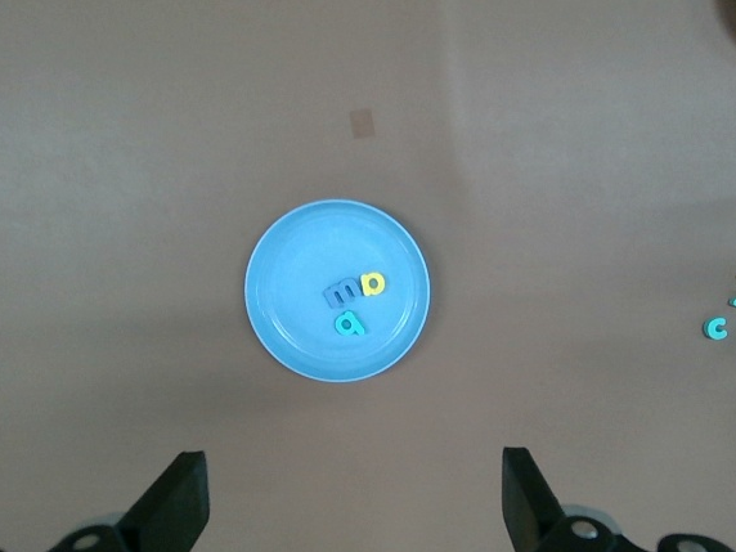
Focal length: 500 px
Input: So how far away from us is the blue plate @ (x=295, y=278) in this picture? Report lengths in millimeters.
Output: 556 mm
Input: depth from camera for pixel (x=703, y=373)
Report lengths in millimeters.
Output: 561 mm
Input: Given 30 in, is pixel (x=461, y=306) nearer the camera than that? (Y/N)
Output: Y
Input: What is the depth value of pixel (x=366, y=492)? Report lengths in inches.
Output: 23.2 in
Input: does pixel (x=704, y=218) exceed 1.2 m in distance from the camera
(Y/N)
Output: N
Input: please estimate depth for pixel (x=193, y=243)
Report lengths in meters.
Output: 0.559 m
